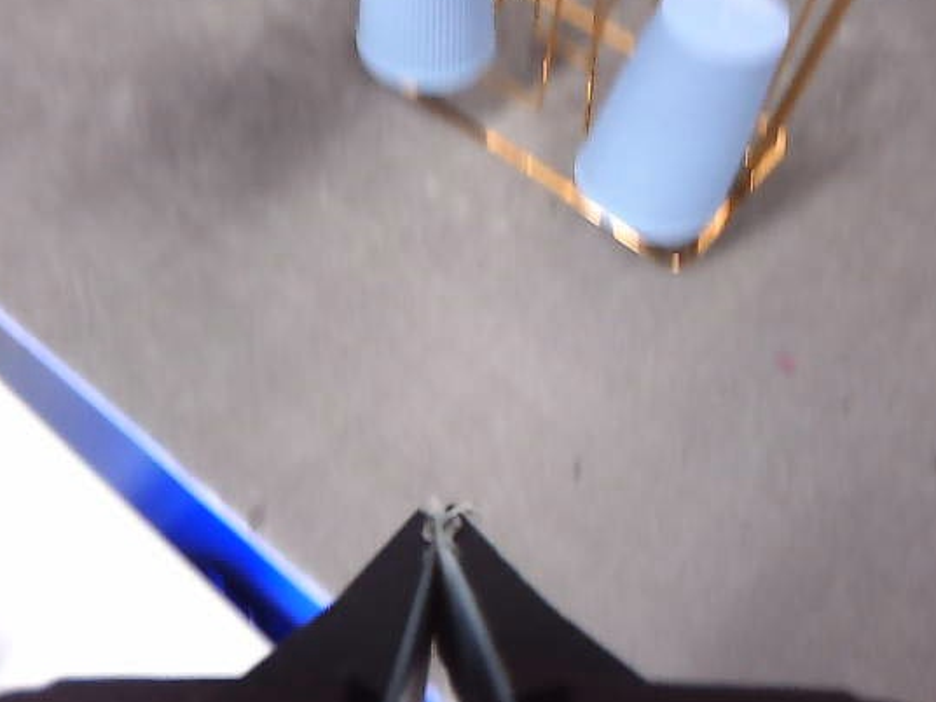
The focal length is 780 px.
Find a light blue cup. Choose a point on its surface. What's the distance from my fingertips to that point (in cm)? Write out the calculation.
Where the fingertips would meet: at (444, 528), depth ≈ 13.4 cm
Light blue cup: at (662, 152), depth ≈ 36.9 cm
Ahead = object depth - fingertip depth = 36.9 - 13.4 = 23.5 cm
Right of the fingertips ≈ 10.2 cm
Down from the fingertips ≈ -13.0 cm
Straight-line distance = √(ahead² + right² + down²) = √(23.5² + 10.2² + (-13.0)²) = 28.7 cm
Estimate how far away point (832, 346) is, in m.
0.429
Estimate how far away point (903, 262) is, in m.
0.451
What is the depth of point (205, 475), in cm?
39.1
